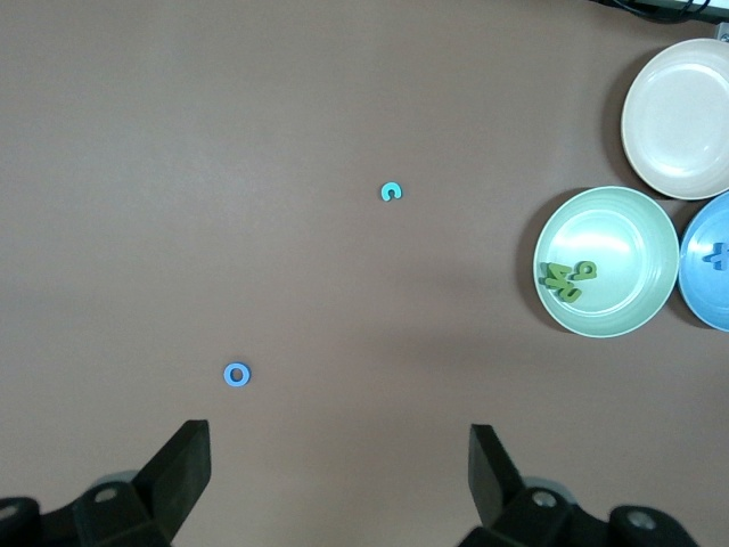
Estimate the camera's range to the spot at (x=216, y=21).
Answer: Roughly 53.0 centimeters from the viewpoint.
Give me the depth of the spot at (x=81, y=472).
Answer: Depth: 58.5 centimeters.
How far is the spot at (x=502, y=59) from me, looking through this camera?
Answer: I'd say 55.7 centimeters.
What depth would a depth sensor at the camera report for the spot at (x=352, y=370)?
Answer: 59.3 centimeters, roughly.
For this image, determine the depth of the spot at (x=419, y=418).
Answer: Around 60.6 centimeters.
